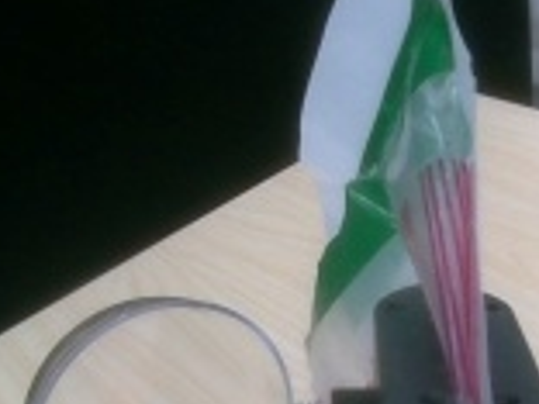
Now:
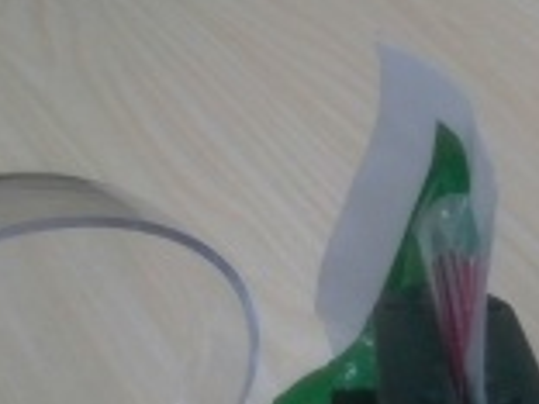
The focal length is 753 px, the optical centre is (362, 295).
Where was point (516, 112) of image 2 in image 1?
[499, 270]
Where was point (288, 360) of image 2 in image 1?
out of view
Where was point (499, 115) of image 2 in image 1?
[486, 276]
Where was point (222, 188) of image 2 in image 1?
[284, 373]
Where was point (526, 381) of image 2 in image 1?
on the gripper
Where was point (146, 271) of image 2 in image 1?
out of view
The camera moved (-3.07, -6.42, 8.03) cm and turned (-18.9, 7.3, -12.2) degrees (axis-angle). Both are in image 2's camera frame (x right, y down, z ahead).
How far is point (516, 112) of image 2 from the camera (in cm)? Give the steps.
Match in image 1: (499, 270)
Lens distortion: small
Corrected for the turn = (499, 270) rotated by (18.9, -7.3, 12.2) degrees = (437, 35)
Disparity in x = 437 - 516 = -79 px
Pixels from centre = 437 - 362 = 75 px
Depth = (focal length * move right - pixels from centre * move ahead) / disparity = (753 * (-3.07) - 75 * 8.03) / (-79) = (-2311.71 - 602.25) / (-79) = -2913.96 / (-79) = 36.9 cm
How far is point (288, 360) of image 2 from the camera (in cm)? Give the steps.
Match in image 1: out of view, so can't triangulate
Depth by eye ~ 29.0 cm
